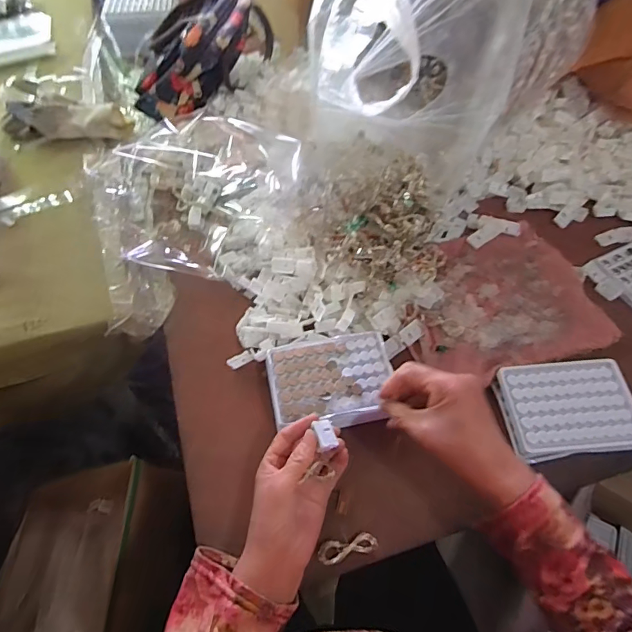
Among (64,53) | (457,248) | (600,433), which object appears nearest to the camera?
(600,433)

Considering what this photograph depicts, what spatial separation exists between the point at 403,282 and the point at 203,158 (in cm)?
36.5

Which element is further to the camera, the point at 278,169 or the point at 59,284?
the point at 278,169

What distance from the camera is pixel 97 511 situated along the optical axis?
33.71 inches

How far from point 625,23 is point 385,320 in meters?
0.496

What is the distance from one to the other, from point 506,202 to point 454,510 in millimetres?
443

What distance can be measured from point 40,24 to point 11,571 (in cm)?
99.7

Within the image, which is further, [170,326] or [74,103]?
[74,103]

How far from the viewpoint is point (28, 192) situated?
618 millimetres

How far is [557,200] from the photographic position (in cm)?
66.2

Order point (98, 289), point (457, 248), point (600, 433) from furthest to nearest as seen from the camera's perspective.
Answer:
1. point (457, 248)
2. point (98, 289)
3. point (600, 433)

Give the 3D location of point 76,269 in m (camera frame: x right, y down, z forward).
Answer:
(-0.284, -0.055, 0.548)

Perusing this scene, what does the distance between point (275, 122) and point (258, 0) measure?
352 millimetres

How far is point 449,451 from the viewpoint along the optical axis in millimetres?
377

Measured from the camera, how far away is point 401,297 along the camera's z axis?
54.5cm

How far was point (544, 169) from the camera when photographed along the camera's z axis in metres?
0.668

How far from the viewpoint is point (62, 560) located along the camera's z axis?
31.72 inches

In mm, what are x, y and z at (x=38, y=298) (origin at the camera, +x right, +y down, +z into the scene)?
(-317, -19, 528)

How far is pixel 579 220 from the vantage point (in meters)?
0.653

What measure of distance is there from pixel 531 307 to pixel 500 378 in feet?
0.380

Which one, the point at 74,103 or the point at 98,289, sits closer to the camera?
the point at 98,289

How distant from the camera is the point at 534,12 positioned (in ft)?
1.786

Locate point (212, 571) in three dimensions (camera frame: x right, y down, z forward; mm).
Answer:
(-88, 216, 391)
